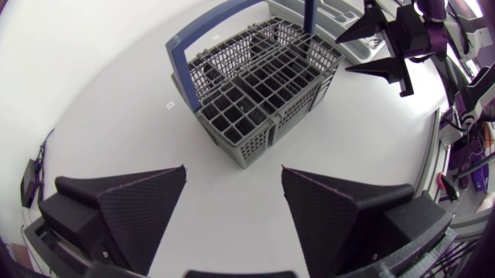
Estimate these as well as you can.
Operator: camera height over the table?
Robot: approximately 28.4 centimetres
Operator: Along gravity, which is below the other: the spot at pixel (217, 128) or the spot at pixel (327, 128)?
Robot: the spot at pixel (327, 128)
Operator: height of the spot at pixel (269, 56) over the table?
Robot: approximately 12.2 centimetres
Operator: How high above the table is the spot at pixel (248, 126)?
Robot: approximately 11.6 centimetres
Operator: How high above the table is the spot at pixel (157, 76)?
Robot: approximately 0.0 centimetres
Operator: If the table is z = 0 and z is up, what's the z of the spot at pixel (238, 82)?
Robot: approximately 11.7 centimetres
